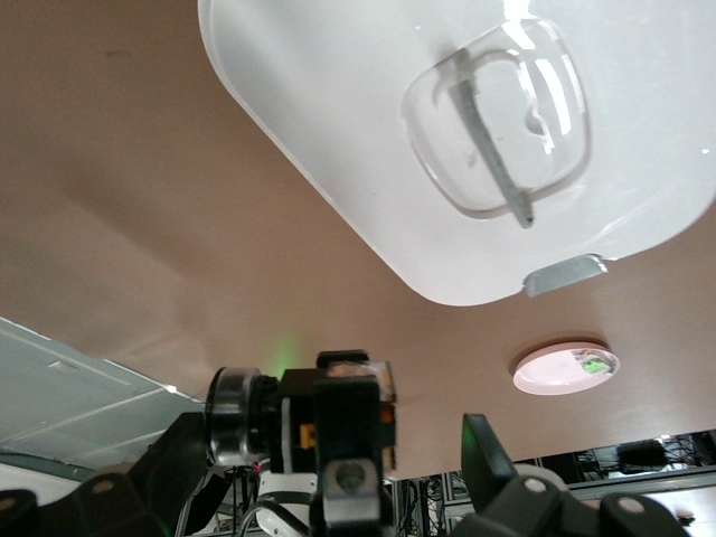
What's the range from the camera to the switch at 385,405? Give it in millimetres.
141 millimetres.
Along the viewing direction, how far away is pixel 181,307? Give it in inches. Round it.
26 inches.
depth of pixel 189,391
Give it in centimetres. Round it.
88 centimetres.
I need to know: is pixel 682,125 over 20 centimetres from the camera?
Yes.
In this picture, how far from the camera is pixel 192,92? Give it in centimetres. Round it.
39 centimetres.
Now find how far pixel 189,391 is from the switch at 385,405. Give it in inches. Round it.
33 inches.
